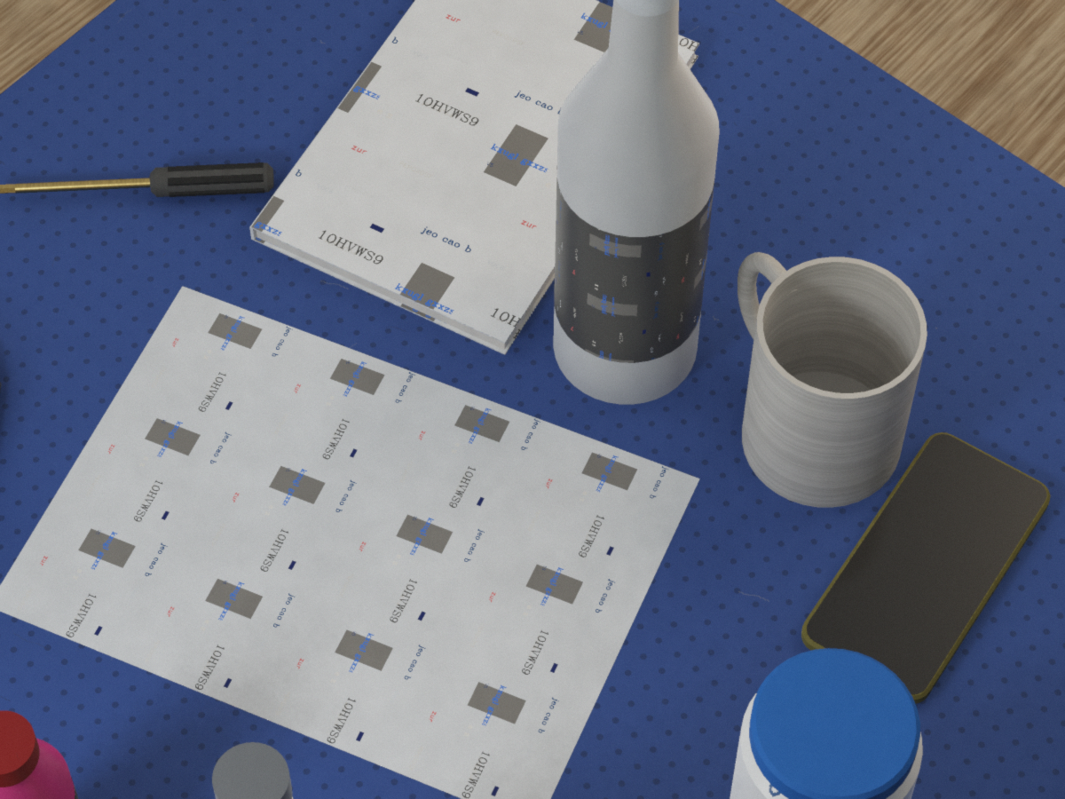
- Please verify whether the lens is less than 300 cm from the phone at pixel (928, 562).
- Yes
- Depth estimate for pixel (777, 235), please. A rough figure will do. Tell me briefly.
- 149 cm, roughly.
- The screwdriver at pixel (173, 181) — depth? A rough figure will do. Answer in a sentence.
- I'd estimate 149 cm.
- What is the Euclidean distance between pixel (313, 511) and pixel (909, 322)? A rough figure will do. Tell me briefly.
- 31 cm
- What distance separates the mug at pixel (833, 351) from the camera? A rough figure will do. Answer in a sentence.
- That's 142 cm.
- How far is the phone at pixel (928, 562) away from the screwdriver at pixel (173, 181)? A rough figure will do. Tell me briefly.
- About 45 cm.
